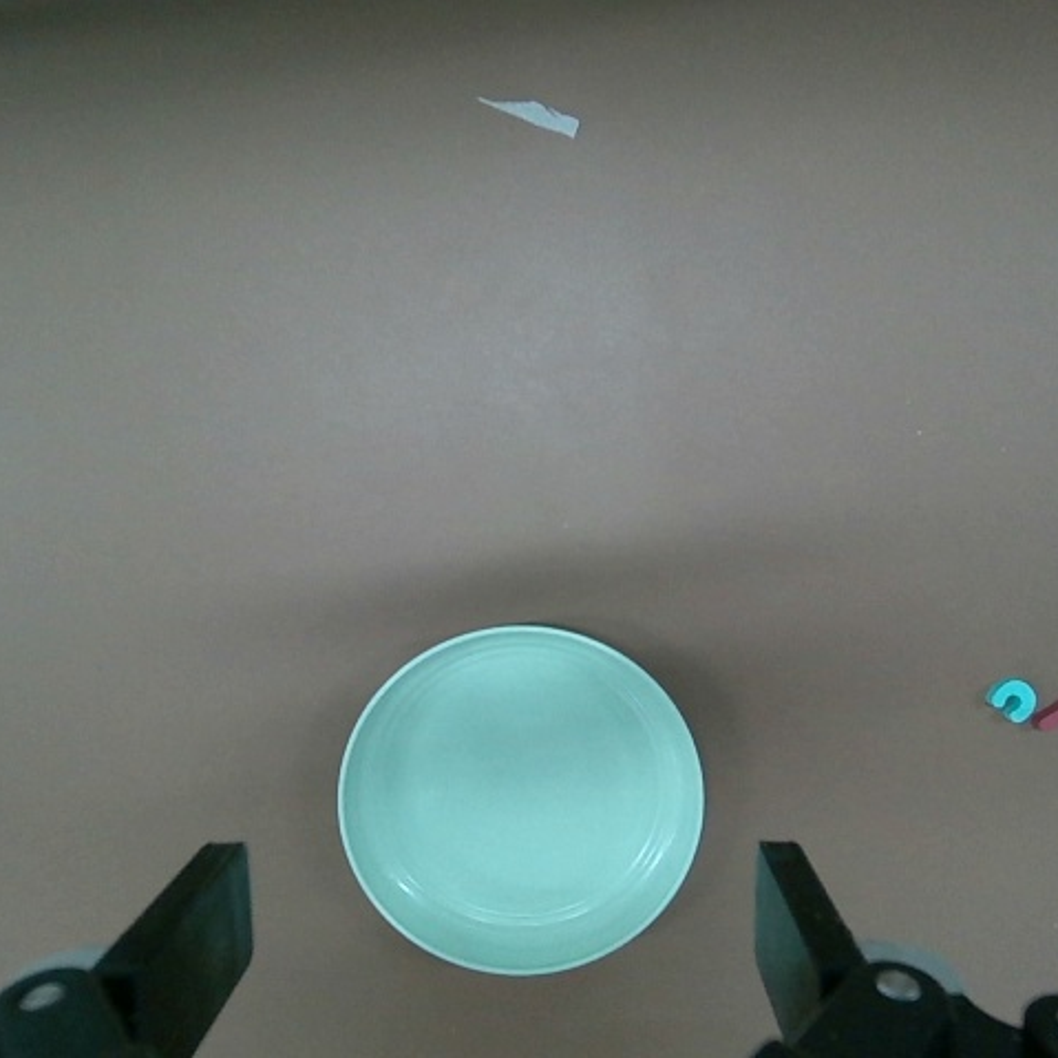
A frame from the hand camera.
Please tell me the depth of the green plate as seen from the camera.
The camera is separated from the green plate by 48.3cm.
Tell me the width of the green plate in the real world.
The green plate is roughly 19.7cm across.
